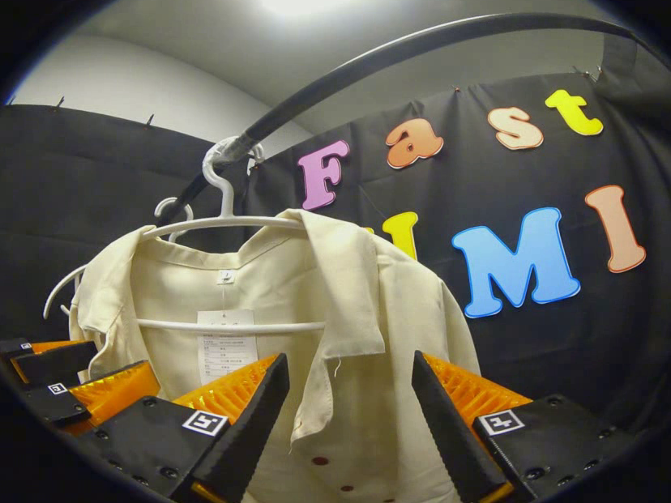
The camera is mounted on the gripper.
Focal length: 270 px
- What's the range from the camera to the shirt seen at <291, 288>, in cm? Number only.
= 21.5
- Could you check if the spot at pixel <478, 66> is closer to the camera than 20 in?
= No
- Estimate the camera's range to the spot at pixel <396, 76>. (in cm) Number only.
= 166.1
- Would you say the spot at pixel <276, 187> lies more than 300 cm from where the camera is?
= No
